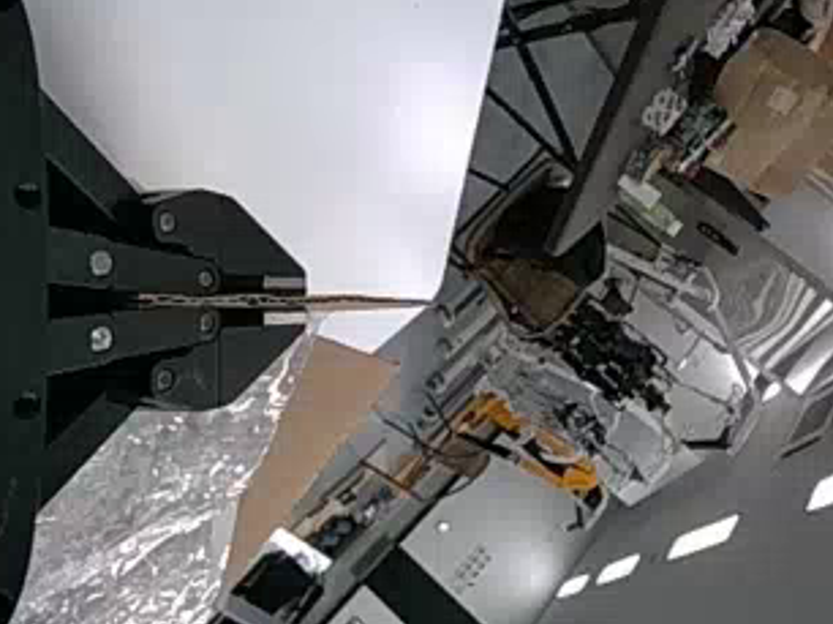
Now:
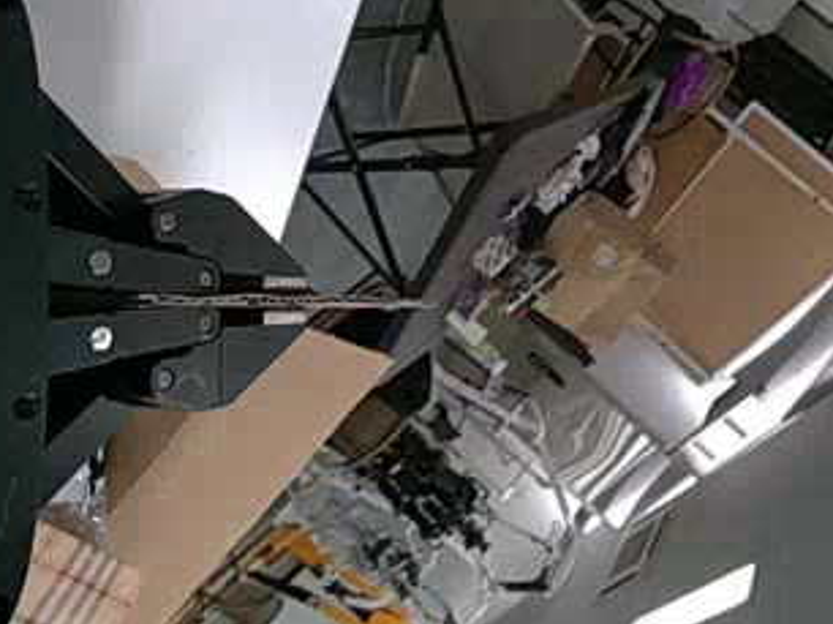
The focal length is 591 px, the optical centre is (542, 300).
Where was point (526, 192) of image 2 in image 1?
[694, 36]
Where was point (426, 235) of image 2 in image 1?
[591, 104]
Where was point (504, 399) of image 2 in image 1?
[676, 269]
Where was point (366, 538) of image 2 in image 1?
[555, 403]
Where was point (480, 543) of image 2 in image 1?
[661, 405]
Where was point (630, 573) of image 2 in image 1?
[814, 437]
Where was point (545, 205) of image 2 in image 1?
[715, 50]
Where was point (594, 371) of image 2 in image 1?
[769, 235]
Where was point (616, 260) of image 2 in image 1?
[795, 103]
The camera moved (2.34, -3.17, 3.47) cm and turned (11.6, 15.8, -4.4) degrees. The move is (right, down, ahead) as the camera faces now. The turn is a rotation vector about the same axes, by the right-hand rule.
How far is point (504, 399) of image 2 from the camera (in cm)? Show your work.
Same point in image 1: (676, 269)
Lens distortion: small
With the camera's turn undone = (676, 269) rotated by (-11.6, -15.8, 4.4) degrees = (508, 393)
Parallax in y = 393 − 399 = -6 px, too small to triangulate
Depth by eye ≈ 356.8 cm
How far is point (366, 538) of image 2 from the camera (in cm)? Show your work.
Same point in image 1: (555, 403)
Lens distortion: small
With the camera's turn undone = (555, 403) rotated by (-11.6, -15.8, 4.4) degrees = (370, 534)
Parallax in x = 370 − 366 = 4 px, too small to triangulate
Depth by eye ≈ 391.0 cm
